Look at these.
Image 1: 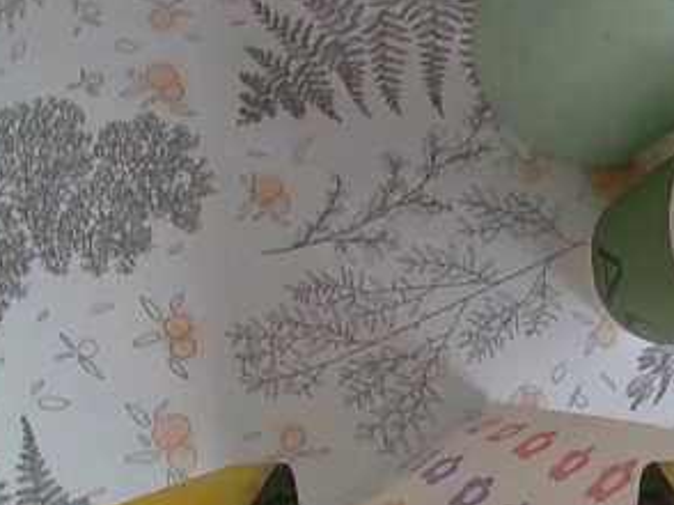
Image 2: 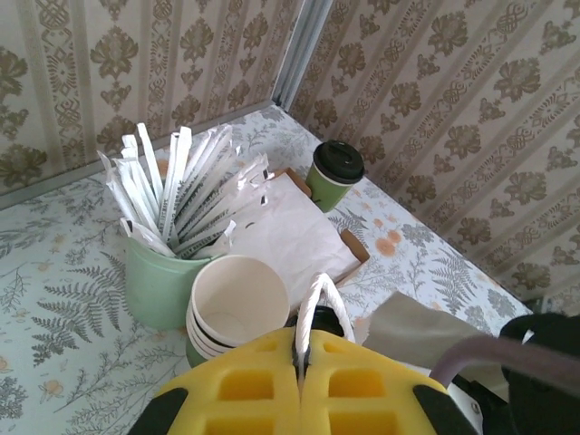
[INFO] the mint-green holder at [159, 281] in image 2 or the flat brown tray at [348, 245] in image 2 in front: the mint-green holder
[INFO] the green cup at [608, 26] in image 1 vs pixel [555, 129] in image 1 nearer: the green cup at [608, 26] in image 1
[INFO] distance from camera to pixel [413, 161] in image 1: 36.4cm
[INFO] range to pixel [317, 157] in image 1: 35.9cm
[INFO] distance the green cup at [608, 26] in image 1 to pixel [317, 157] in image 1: 13.2cm
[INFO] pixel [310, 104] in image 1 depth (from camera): 36.2cm
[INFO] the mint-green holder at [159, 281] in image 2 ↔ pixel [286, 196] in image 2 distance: 27.9cm
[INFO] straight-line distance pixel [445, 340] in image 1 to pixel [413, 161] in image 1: 7.3cm
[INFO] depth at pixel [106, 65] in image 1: 35.3cm
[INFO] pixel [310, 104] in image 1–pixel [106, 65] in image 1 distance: 7.9cm
